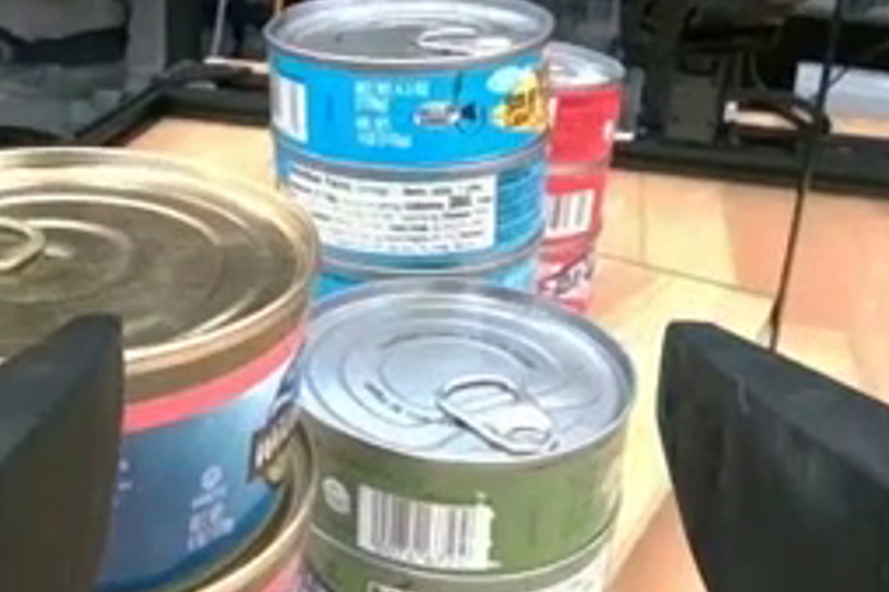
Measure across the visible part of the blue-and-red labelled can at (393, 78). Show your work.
Actual size ~ 7.7 cm
Opposite edges: (271, 78), (544, 78)
Size in pixels = 544 - 271 = 273 px
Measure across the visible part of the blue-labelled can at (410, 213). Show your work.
Actual size ~ 2.8 cm
Opposite edges: (410, 264), (411, 170)
Size in pixels = sqrt((411 - 410)**2 + (264 - 170)**2) = 94 px
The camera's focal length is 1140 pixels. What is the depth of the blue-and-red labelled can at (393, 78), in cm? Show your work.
Distance = focal length * actual size / size in pixels = 1140 * 7.7 / 273 = 32.2 cm
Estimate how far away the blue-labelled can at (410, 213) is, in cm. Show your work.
Distance = focal length * actual size / size in pixels = 1140 * 2.8 / 94 = 34.0 cm
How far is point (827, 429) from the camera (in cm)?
8.0
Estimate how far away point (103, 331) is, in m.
0.097
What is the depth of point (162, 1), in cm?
245.7
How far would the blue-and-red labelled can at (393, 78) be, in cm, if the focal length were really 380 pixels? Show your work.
Distance = focal length * actual size / size in pixels = 380 * 7.7 / 273 = 10.7 cm
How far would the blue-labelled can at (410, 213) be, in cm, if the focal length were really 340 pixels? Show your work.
Distance = focal length * actual size / size in pixels = 340 * 2.8 / 94 = 10.1 cm
